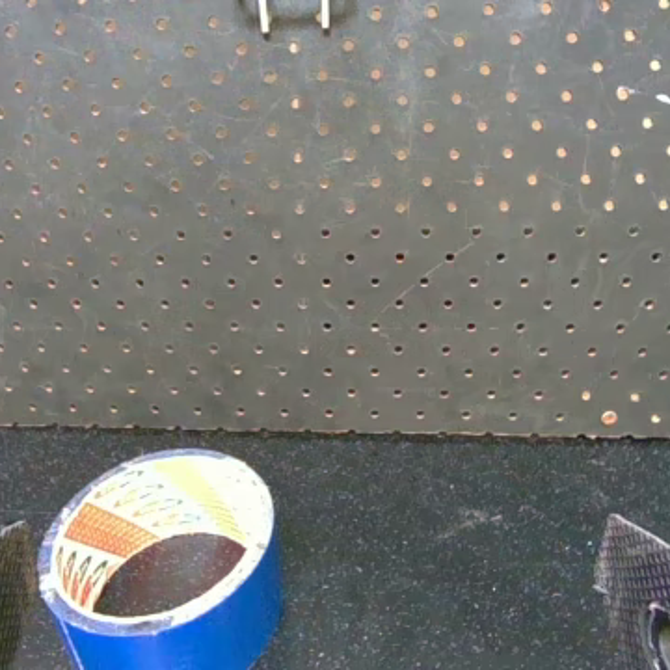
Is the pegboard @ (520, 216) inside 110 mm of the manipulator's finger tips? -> no
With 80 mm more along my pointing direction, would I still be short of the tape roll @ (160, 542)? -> yes
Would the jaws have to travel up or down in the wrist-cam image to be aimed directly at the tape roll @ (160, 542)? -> down
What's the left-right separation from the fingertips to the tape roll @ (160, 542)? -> left by 79 mm
